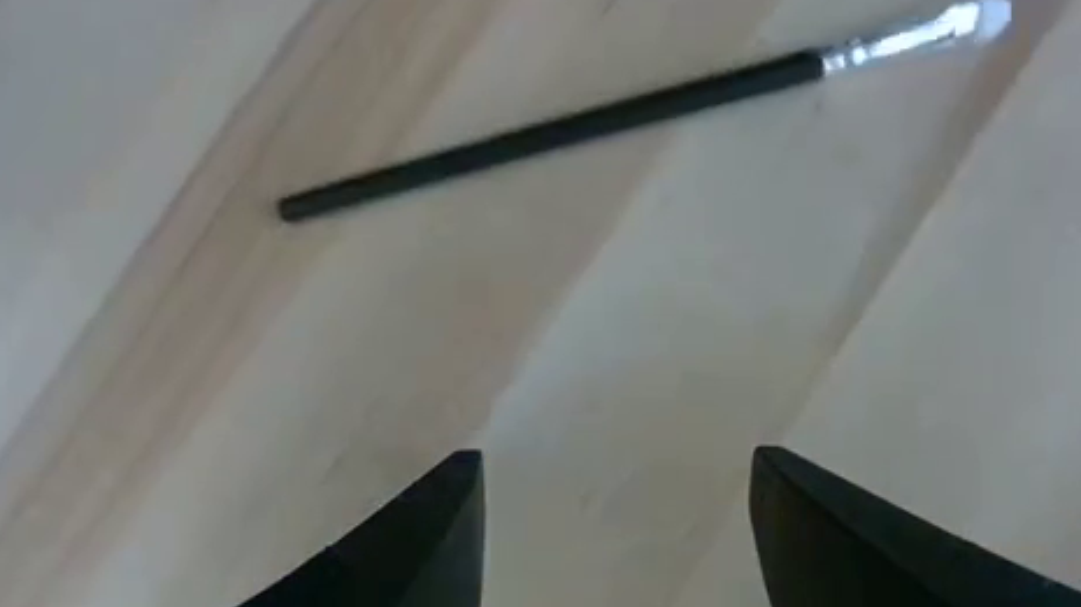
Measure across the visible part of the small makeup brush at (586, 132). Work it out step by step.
True size ≈ 14.3 cm
Opposite edges: (283, 219), (1010, 12)
Apparent size = √((1010 − 283)² + (219 − 12)²) = 756 px
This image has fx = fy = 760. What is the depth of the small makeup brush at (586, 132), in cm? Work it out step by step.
Distance = focal length × true size / apparent size = 760 × 14.3 / 756 = 14.4 cm
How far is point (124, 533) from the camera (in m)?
0.137
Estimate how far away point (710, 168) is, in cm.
14.1
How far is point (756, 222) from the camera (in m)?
0.139
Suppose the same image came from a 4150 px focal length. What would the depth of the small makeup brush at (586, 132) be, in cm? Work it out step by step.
Distance = focal length × true size / apparent size = 4150 × 14.3 / 756 = 78.5 cm
